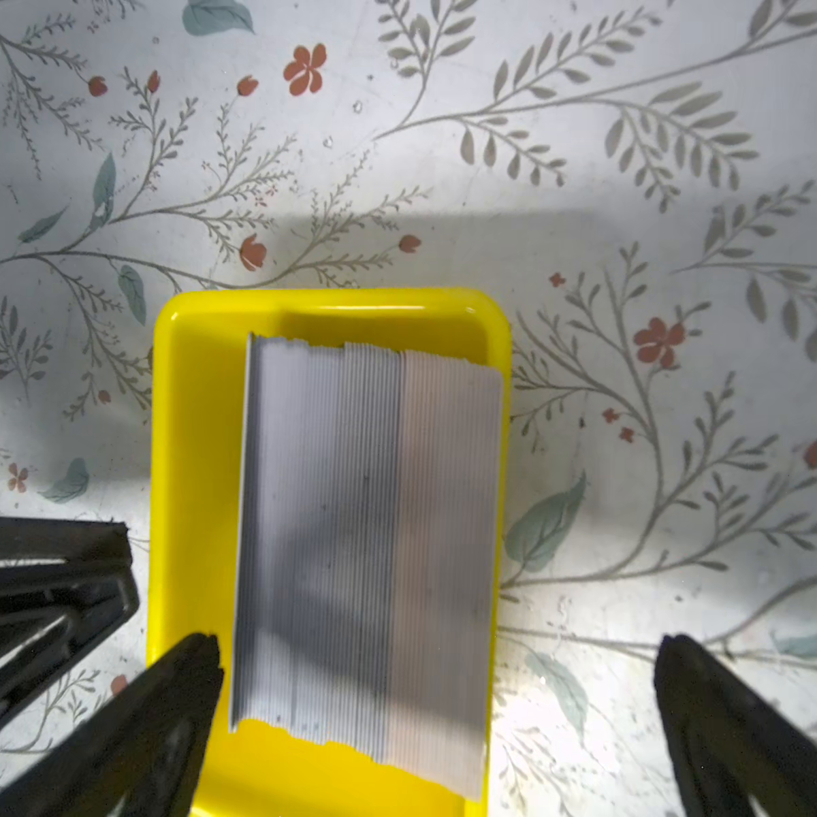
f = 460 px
1. What's the hand-relative offset to the small yellow plastic tray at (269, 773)?
left: 4.8cm, down: 5.4cm, forward: 0.7cm
